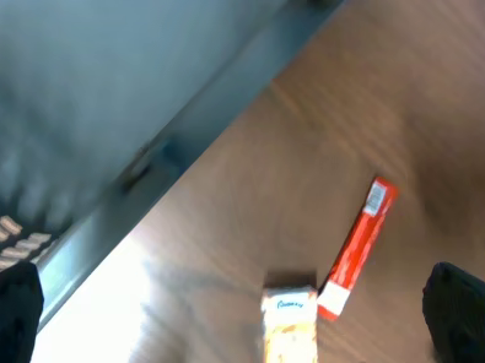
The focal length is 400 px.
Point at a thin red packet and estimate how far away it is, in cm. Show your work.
Location: (341, 281)
Edge pixels: (323, 317), (387, 183)
Apparent size = sqrt((387 - 323)**2 + (317 - 183)**2) = 148 px
Real size ~ 15.9 cm
Depth = focal length * real size / apparent size = 400 * 15.9 / 148 = 43.0 cm
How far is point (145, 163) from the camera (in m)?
0.151
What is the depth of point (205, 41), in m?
0.428
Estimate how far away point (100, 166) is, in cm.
40.7
